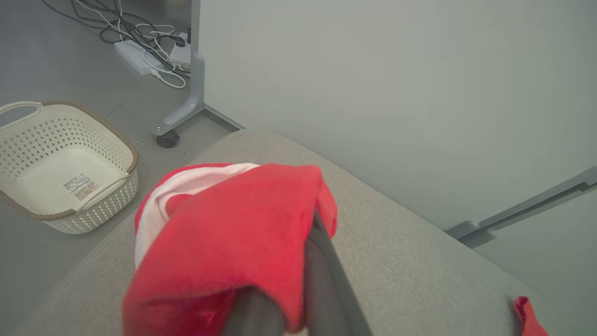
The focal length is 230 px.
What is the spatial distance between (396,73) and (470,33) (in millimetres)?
137

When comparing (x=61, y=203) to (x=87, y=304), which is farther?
(x=61, y=203)

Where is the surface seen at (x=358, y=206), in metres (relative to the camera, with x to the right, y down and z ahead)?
(0.094, 0.045, 0.359)

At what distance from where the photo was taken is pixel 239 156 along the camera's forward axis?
1.149 feet

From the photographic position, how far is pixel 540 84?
15.67 inches

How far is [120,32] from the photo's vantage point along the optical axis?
0.980m

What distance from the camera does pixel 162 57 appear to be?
97.9 cm

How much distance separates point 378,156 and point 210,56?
1.763 ft

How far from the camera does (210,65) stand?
64.2 centimetres

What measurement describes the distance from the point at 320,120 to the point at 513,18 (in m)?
0.414

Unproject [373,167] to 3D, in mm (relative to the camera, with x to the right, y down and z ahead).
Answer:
(217, -31, 663)

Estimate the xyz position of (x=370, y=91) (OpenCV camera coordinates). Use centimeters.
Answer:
(16.5, -20.0, 52.7)

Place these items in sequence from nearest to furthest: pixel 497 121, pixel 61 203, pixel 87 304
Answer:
pixel 87 304 < pixel 497 121 < pixel 61 203

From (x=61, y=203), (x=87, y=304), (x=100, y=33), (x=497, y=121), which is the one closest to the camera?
(x=87, y=304)

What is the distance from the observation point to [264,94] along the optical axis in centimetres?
63.9

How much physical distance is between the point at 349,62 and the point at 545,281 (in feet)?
3.040

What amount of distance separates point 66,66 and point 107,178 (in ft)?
1.845

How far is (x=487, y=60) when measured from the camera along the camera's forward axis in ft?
1.335

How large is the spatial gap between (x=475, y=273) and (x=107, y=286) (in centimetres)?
50.3

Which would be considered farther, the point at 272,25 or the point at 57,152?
the point at 57,152

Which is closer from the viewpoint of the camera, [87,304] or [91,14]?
[87,304]

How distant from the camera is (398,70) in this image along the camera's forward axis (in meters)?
0.476

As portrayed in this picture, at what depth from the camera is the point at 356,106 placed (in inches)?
22.12
